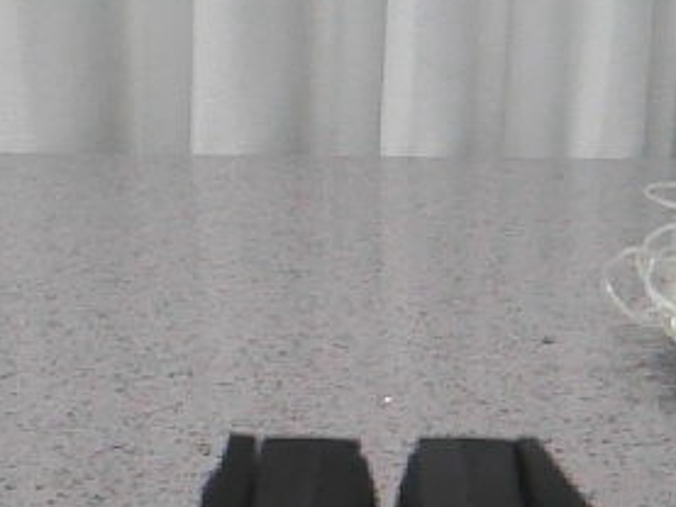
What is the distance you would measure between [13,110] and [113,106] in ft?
0.21

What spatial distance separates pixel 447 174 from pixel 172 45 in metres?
0.20

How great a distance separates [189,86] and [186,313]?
12.91 inches

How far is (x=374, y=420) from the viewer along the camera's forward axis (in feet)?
1.33

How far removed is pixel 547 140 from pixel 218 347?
16.27 inches

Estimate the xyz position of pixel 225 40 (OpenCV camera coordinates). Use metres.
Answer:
(-0.073, -0.140, 0.785)

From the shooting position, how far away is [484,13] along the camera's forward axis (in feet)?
2.61

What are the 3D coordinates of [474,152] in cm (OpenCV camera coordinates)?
(9.4, -7.0, 82.0)

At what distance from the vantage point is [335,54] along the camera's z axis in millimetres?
804

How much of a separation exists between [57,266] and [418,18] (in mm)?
320

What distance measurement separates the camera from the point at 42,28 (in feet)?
2.58

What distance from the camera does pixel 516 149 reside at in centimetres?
82.5

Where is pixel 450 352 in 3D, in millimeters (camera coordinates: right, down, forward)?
(44, 39, 467)

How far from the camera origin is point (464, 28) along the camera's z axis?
0.79 metres

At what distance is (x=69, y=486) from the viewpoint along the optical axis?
365 mm

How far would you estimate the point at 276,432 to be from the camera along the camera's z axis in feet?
1.31

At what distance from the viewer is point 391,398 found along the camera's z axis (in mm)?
424
